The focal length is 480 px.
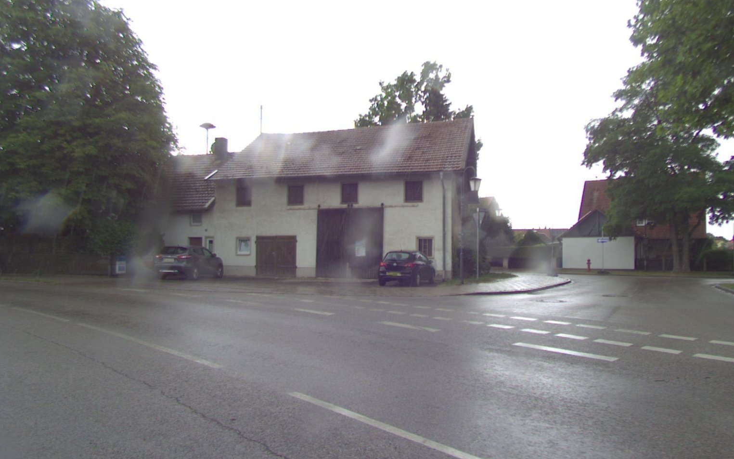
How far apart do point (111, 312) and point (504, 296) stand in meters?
11.2

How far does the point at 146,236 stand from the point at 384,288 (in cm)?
1416

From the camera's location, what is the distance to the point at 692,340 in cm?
734

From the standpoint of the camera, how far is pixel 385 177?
24.5 meters

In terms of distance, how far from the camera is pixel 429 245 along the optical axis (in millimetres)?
23761

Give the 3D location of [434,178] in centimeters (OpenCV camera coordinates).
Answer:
(334, -244, 2378)

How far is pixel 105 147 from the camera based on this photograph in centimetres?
2518

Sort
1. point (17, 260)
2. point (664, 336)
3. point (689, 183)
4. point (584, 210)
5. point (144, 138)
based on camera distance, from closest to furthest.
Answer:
point (664, 336)
point (144, 138)
point (17, 260)
point (689, 183)
point (584, 210)

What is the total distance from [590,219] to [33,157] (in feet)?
128

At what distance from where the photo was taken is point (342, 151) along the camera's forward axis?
2753cm

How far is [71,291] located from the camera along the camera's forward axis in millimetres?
18002

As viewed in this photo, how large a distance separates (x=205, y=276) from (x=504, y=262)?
29.3 metres

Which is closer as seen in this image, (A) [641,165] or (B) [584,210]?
(A) [641,165]

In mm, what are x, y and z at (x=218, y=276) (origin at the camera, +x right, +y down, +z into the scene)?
(-7602, 2348, 24851)

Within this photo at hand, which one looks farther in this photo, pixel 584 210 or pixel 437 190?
pixel 584 210

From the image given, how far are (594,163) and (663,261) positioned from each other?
9949 mm

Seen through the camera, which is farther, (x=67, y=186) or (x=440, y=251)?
(x=67, y=186)

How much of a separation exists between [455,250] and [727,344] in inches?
668

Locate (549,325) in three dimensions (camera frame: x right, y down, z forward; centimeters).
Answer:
(346, 176, 894)

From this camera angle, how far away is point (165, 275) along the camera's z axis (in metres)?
21.8

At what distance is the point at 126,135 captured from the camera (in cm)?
2319

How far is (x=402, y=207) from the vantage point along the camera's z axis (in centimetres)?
2411

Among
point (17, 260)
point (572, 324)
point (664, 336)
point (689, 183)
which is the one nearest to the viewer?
point (664, 336)
